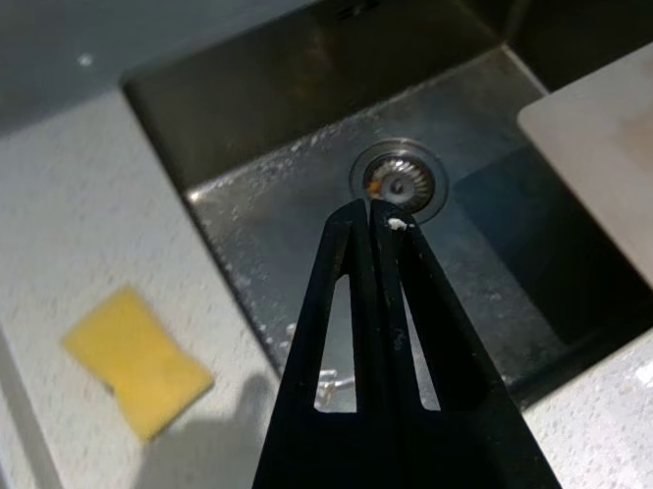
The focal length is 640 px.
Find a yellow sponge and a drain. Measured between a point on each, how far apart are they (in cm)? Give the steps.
Yellow sponge: pixel (118, 342), depth ≈ 41.1 cm
Drain: pixel (398, 175), depth ≈ 73.7 cm
Difference across the image ≈ 26.0 cm
Depth difference = 73.7 - 41.1 = 32.6 cm
Total distance = sqrt(difference across the image^2 + depth difference^2) = sqrt(26.0^2 + 32.6^2) = 41.7 cm
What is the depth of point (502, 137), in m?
0.764
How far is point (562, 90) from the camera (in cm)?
52.2
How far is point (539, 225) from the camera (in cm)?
71.9
